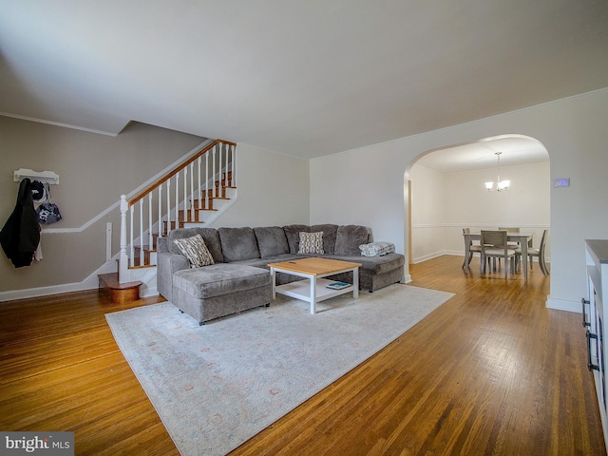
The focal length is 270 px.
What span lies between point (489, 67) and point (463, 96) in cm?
57

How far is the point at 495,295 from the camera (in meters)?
3.74

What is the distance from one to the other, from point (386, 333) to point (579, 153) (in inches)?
121

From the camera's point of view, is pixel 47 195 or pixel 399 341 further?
pixel 47 195

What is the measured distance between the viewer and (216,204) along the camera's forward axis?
4.67 meters

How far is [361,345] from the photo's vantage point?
2.27 metres

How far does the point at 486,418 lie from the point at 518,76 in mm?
2963

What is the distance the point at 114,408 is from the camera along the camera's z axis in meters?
1.52

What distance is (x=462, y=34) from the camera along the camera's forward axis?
1.98 meters

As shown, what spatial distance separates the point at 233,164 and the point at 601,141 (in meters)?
4.98

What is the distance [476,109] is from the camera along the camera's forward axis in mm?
3357

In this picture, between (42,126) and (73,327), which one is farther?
(42,126)

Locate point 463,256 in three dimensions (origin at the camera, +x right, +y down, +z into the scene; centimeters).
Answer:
(452, 82, 754)

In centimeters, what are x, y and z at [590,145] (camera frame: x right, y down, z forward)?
(323, -93, 299)

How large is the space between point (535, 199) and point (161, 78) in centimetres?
826

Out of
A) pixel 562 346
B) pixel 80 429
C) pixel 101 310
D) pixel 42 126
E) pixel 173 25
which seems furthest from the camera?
pixel 42 126

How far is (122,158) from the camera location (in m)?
4.56

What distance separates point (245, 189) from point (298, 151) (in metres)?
1.42

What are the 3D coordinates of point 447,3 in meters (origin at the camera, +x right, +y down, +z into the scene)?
(0.92, -1.44, 1.70)

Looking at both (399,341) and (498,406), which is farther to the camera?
(399,341)

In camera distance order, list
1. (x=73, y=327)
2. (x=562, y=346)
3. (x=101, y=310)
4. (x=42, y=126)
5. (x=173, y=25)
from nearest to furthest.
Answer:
(x=173, y=25)
(x=562, y=346)
(x=73, y=327)
(x=101, y=310)
(x=42, y=126)

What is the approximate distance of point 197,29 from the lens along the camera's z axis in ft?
6.37

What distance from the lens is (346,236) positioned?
4.98 metres
